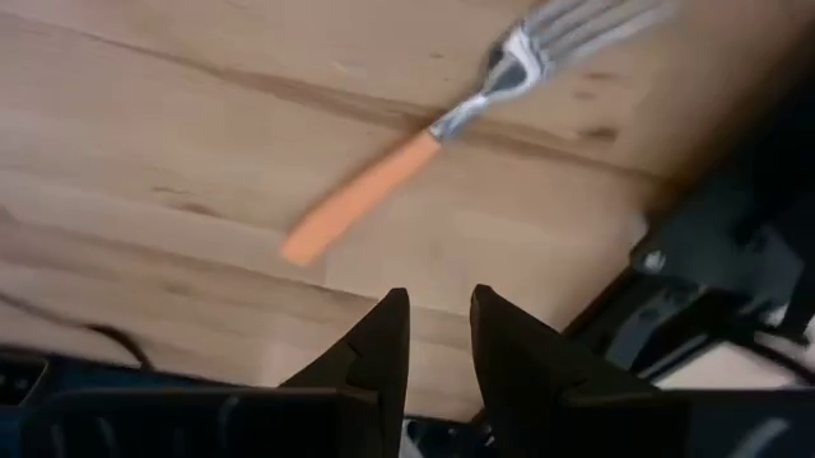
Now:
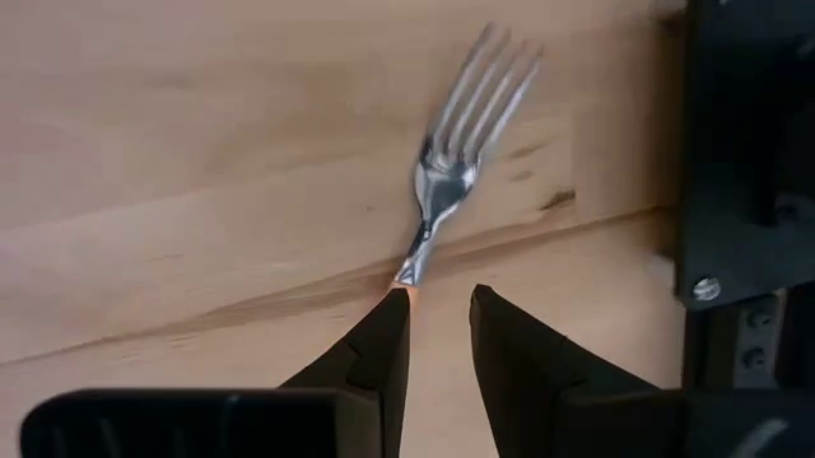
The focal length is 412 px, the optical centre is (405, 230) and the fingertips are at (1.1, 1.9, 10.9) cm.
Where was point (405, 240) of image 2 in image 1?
[454, 98]
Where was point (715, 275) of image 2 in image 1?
[667, 253]
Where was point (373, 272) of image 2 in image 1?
[415, 112]
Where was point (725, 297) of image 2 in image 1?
[662, 272]
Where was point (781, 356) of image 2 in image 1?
[666, 323]
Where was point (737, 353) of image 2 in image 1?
[640, 309]
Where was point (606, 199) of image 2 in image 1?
[639, 152]
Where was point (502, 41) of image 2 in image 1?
out of view
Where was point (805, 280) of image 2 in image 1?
[725, 289]
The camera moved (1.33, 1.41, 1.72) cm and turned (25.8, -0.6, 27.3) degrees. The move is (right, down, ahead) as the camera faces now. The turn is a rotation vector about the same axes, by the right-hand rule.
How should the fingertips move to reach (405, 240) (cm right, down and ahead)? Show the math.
Match in image 1: (454, 98)
Lens distortion: small
With the camera's turn undone = (454, 98) rotated by (-25.8, 0.6, -27.3) degrees = (436, 273)
Parallax in y = 273 − 240 = 33 px
Pixels from centre = 273 − 230 = 43 px
Depth = (focal length × move down − pixels from centre × move ahead) ÷ parallax = (412 × 1.41 − 43 × 1.72) ÷ 33 = (580.92 − 73.96) ÷ 33 = 506.96 ÷ 33 = 15.4 cm
Right of the camera = (x − centre x) × depth ÷ focal length = (405 − 405) × 15.4 ÷ 412 = 0.0 cm
Down from the camera = (y − centre y) × depth ÷ focal length = (240 − 230) × 15.4 ÷ 412 = 0.4 cm
Offset = (right, down, depth) − fingertips = (0.0, 0.4, 15.4) − (1.1, 1.9, 10.9) = (-1.1, -1.5, 4.5) cm
Between the fingers? no
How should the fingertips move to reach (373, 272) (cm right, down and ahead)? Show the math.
Match in image 1: (415, 112)
Lens distortion: small
With the camera's turn undone = (415, 112) rotated by (-25.8, 0.6, -27.3) degrees = (408, 302)
Parallax in x = 408 − 373 = 35 px
Pixels from centre = 408 − 405 = 3 px
Depth = (focal length × move right − pixels from centre × move ahead) ÷ parallax = (412 × 1.33 − 3 × 1.72) ÷ 35 = (547.96 − 5.16) ÷ 35 = 542.8 ÷ 35 = 15.5 cm
Right of the camera = (x − centre x) × depth ÷ focal length = (373 − 405) × 15.5 ÷ 412 = -1.2 cm
Down from the camera = (y − centre y) × depth ÷ focal length = (272 − 230) × 15.5 ÷ 412 = 1.6 cm
Offset = (right, down, depth) − fingertips = (-1.2, 1.6, 15.5) − (1.1, 1.9, 10.9) = (-2.3, -0.3, 4.6) cm
Between the fingers? no
